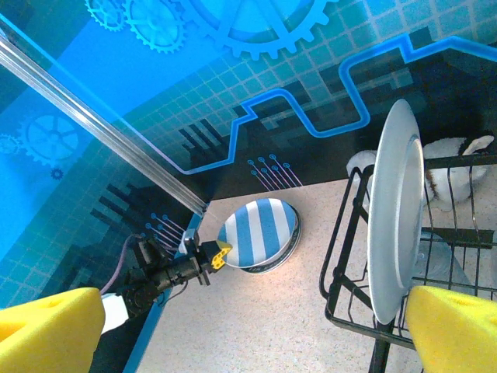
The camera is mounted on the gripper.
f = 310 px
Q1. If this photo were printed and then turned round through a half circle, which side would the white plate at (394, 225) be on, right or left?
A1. left

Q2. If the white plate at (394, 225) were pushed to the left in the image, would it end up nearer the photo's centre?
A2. yes

